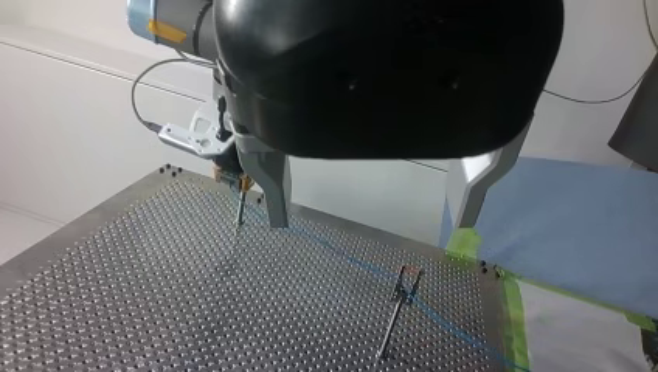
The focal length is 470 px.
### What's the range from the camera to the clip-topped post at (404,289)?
The camera sees the clip-topped post at (404,289) at a depth of 0.68 m.

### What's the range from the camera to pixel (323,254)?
The camera sees pixel (323,254) at a depth of 0.95 m.

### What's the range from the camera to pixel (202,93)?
The camera sees pixel (202,93) at a depth of 1.56 m.

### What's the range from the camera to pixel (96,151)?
The camera sees pixel (96,151) at a depth of 1.74 m.

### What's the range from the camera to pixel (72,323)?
The camera sees pixel (72,323) at a depth of 0.65 m.

